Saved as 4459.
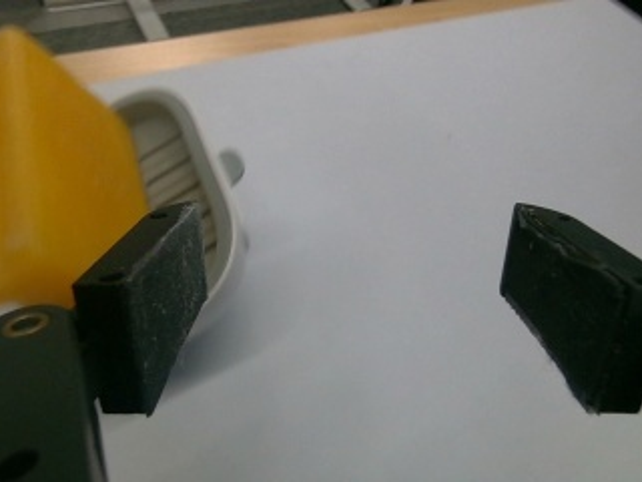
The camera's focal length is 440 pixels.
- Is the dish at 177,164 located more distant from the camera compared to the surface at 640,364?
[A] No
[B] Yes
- B
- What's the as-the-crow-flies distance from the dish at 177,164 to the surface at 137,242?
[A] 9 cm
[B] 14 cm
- B
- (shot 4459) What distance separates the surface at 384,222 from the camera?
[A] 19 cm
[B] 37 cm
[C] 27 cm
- C
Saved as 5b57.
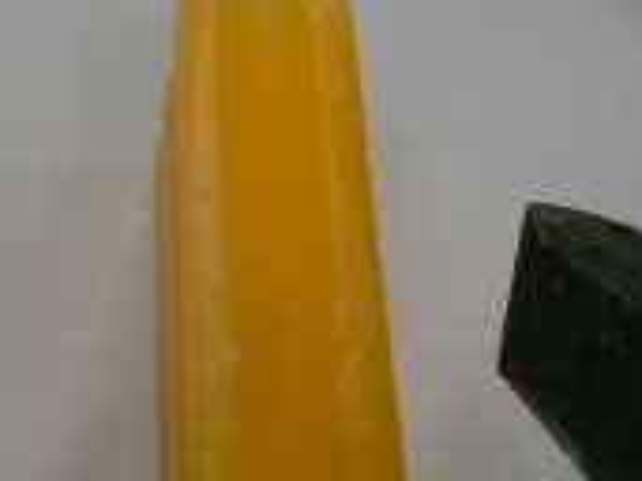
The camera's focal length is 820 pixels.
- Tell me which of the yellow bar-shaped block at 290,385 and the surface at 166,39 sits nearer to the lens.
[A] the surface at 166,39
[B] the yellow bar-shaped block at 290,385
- B
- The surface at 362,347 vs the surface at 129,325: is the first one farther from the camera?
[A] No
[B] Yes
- A
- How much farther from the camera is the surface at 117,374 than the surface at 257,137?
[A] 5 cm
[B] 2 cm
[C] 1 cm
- A
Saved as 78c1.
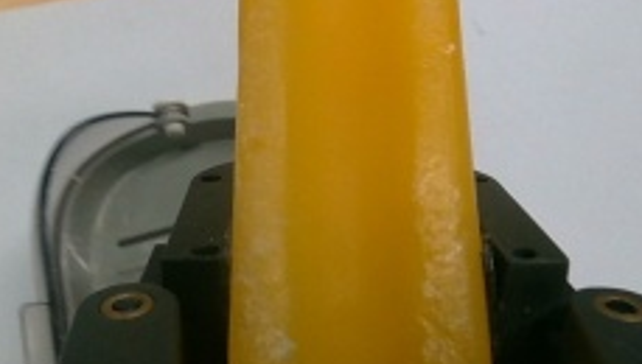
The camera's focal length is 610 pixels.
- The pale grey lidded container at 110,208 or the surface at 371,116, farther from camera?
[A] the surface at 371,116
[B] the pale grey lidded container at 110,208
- B
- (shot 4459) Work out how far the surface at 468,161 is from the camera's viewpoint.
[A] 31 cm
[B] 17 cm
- A
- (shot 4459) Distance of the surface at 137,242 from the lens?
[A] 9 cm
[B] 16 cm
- A
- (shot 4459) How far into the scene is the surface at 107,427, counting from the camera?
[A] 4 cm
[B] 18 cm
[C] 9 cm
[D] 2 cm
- B
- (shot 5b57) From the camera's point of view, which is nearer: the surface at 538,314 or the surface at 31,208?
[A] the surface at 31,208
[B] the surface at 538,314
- B
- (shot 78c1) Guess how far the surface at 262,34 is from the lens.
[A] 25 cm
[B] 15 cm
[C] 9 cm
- C
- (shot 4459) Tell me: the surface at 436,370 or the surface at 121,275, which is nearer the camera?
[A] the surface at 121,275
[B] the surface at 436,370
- A
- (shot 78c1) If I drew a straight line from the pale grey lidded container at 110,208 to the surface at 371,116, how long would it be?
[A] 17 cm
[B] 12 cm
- B
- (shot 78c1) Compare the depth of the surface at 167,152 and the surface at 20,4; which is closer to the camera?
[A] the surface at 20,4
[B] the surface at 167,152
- B
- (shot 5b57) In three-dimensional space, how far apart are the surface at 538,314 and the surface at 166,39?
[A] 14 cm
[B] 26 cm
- A
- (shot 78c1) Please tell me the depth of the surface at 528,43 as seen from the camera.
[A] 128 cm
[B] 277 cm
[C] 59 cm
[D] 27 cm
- D
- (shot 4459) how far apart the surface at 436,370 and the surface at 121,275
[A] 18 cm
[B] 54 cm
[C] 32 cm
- A
